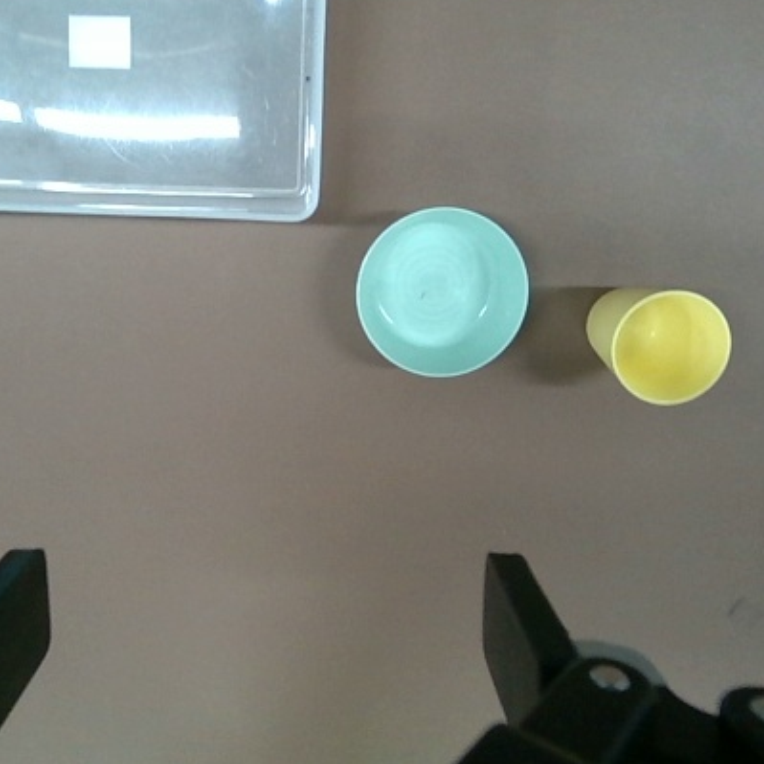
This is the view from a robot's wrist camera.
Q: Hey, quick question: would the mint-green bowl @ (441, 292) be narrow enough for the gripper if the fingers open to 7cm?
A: No
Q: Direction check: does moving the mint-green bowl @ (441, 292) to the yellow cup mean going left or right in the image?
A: right
